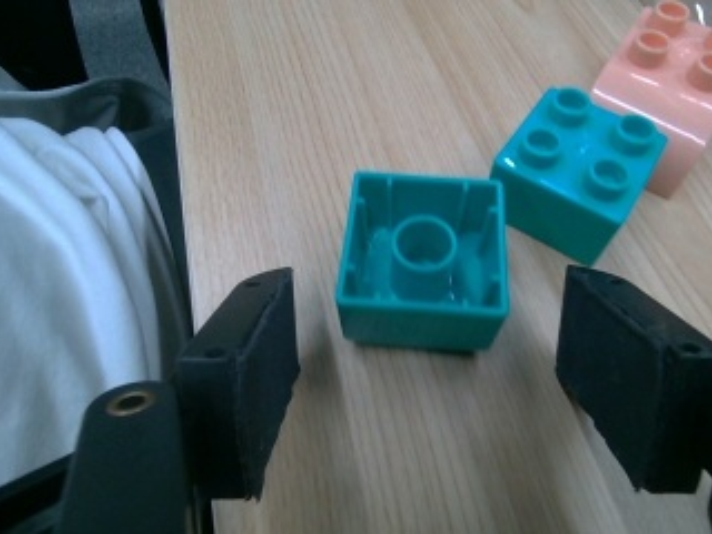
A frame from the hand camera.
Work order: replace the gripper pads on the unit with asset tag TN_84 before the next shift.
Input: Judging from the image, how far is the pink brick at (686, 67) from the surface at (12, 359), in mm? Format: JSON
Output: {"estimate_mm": 181}
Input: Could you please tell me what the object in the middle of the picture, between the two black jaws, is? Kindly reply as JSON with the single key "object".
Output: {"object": "upside-down toy building brick"}
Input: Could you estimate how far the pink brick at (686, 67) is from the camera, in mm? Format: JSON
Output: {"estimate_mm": 120}
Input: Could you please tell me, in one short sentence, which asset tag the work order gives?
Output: The asset tag given in the work order is TN_84.
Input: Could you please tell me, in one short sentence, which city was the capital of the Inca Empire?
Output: The capital of the Inca Empire was Cusco.
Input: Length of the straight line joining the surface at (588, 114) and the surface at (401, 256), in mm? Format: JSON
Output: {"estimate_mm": 61}
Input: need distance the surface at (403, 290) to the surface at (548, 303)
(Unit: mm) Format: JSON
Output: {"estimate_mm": 38}
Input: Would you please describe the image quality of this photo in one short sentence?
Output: The photo is slightly soft and grainy, but the main objects are still easy to make out.
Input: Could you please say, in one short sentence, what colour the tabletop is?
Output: The tabletop is a light tan wood colour.
